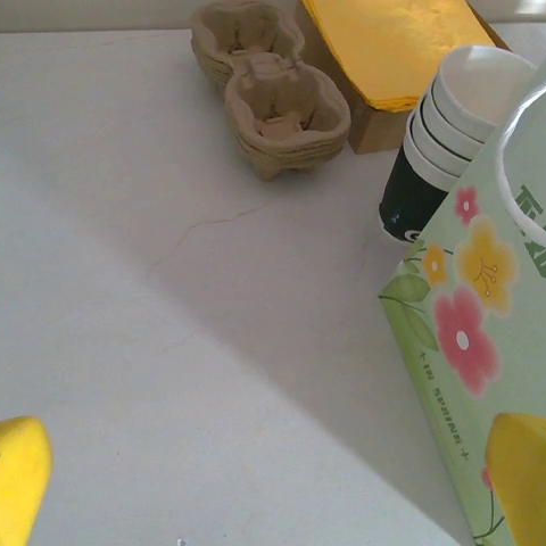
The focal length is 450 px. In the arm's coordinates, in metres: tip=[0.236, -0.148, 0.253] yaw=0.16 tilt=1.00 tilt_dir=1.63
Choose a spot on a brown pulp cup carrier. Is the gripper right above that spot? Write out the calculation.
Brown pulp cup carrier: at (288, 113)
Going straight down, the gripper lands at: (216, 510)
Gap right in the image ≈ 0.054 m
Gap up in the image ≈ 0.348 m
Image right, in the arm's axes = (cos(yaw), sin(yaw)) = (cos(0.16), sin(0.16)) = (0.987, 0.159)
Image up, in the arm's axes = (-sin(yaw), cos(yaw)) = (-0.159, 0.987)
Move = gap right · image right + gap up · image up = 0.054 · (0.987, 0.159) + 0.348 · (-0.159, 0.987) = (-0.002, 0.352) m
New position = tip + move = (0.236, -0.148) + (-0.002, 0.352) = (0.234, 0.204) m
Distance to move = √((-0.002)² + 0.352²) = 0.352 m
Lined up (within 0.02 m)? 0.352 ≥ 0.02, so no
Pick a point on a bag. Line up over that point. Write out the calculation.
Bag: at (503, 302)
Going straight down, the gripper lands at: (216, 510)
Gap right in the image ≈ 0.142 m
Gap up in the image ≈ 0.090 m
Image right, in the arm's axes = (cos(yaw), sin(yaw)) = (cos(0.16), sin(0.16)) = (0.987, 0.159)
Image up, in the arm's axes = (-sin(yaw), cos(yaw)) = (-0.159, 0.987)
Move = gap right · image right + gap up · image up = 0.142 · (0.987, 0.159) + 0.090 · (-0.159, 0.987) = (0.126, 0.111) m
New position = tip + move = (0.236, -0.148) + (0.126, 0.111) = (0.362, -0.037) m
Distance to move = √(0.126² + 0.111²) = 0.168 m
Lined up before moving (within 0.02 m)? 0.168 ≥ 0.02, so no
